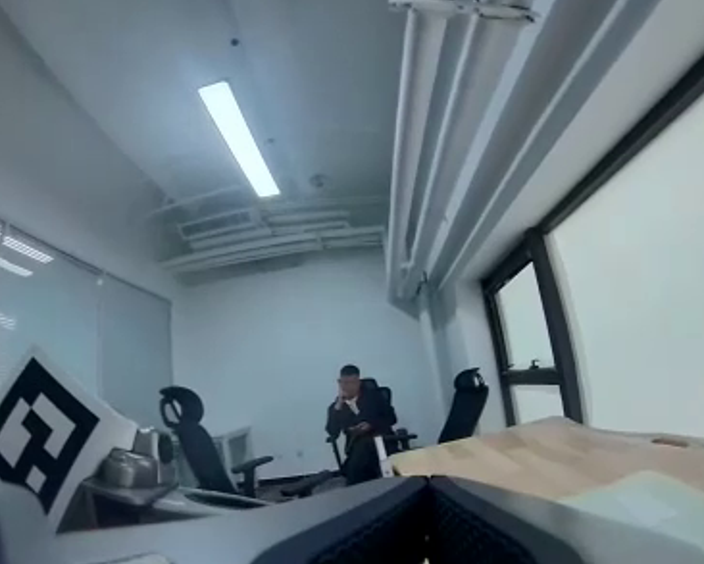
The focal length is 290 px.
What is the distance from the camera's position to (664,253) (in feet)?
2.135

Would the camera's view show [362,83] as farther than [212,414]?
No

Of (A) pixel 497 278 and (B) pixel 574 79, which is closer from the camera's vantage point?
(B) pixel 574 79

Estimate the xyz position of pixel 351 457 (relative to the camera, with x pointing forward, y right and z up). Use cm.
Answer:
(173.8, -5.4, -115.4)

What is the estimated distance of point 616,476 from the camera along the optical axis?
36.0 centimetres

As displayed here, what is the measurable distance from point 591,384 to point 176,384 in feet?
13.441

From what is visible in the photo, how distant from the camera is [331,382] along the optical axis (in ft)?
10.280

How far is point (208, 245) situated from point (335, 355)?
195.9 cm

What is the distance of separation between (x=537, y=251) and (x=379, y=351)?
2148mm

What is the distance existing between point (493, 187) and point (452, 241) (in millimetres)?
649

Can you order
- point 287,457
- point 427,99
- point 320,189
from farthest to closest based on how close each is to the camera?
1. point 320,189
2. point 287,457
3. point 427,99

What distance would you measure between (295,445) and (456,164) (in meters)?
3.094

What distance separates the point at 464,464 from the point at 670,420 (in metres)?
0.837

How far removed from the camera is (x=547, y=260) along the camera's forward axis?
1398 mm

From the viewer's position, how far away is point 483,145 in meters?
1.204

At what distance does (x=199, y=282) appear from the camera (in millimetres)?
3747

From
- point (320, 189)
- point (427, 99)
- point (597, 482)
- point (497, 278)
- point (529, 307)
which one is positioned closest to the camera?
point (597, 482)

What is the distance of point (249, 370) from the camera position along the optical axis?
129.27 inches

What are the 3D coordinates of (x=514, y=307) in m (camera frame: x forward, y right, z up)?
(1.898, 1.186, -0.161)

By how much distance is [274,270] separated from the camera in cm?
368.4

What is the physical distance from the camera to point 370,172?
124.98 inches

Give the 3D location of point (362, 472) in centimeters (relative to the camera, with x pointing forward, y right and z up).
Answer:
(161.6, 1.4, -119.9)

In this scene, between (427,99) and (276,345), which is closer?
(427,99)
